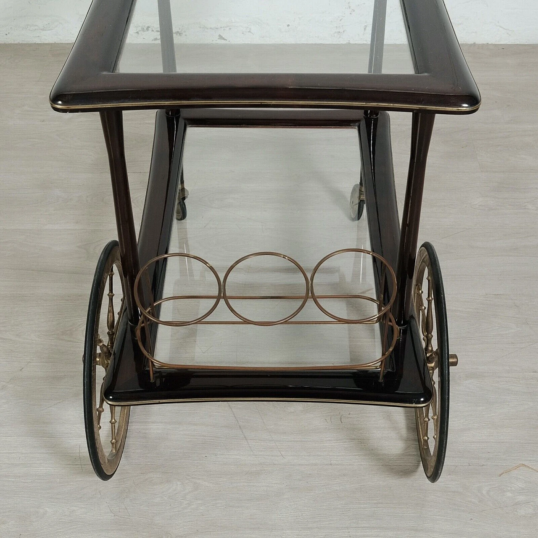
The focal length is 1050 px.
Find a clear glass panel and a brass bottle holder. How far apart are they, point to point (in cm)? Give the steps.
Clear glass panel: at (269, 219), depth: about 180.2 cm
Brass bottle holder: at (241, 319), depth: about 130.7 cm
Gap in the image plane: about 15.2 cm
Depth gap = 180.2 - 130.7 = 49.5 cm
Straight-line distance = sqrt(gap in the image plane^2 + depth gap^2) = sqrt(15.2^2 + 49.5^2) = 51.8 cm
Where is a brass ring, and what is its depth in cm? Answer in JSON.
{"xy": [265, 323], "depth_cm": 128.5}
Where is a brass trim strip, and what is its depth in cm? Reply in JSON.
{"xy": [255, 103], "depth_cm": 111.6}
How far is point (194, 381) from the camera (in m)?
1.310
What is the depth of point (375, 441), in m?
1.511
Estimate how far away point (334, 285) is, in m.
1.624
